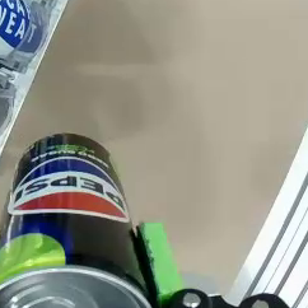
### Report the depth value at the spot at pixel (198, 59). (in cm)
35.5 cm

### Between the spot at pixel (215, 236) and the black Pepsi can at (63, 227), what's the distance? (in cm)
25.9 cm

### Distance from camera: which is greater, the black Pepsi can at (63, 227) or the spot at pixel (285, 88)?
The spot at pixel (285, 88)

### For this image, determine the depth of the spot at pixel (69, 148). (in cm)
17.5 cm

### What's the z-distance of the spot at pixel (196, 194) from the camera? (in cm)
36.4 cm

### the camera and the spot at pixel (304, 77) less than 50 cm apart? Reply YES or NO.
YES

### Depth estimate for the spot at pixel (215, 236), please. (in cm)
36.6 cm

